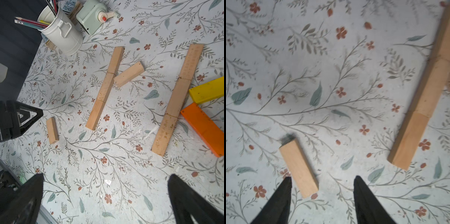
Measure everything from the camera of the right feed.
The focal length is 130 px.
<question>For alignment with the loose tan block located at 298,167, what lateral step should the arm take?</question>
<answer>That's 3.1 cm to the left.</answer>
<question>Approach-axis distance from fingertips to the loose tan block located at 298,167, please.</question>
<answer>Estimated 5.8 cm.</answer>
